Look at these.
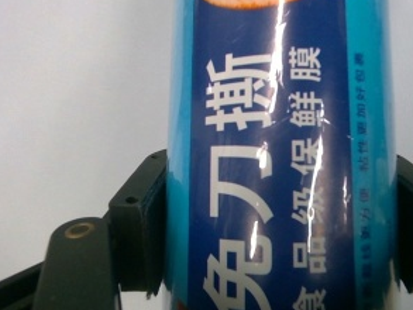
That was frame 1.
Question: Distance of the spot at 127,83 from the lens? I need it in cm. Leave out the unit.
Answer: 18.1

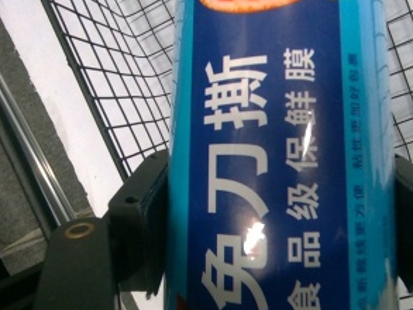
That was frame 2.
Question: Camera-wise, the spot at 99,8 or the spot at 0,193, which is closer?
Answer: spot at 99,8

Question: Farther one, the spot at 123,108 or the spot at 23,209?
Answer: spot at 23,209

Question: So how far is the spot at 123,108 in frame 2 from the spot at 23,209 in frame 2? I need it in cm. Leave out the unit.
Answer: 132.7

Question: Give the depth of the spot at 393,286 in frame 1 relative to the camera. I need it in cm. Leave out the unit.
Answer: 6.0

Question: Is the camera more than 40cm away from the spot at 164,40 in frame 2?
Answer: No.

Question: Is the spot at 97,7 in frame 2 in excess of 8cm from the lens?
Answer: Yes.

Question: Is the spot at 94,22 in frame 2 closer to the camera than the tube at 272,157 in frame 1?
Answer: No.

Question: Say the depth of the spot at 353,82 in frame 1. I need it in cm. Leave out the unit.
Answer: 5.7

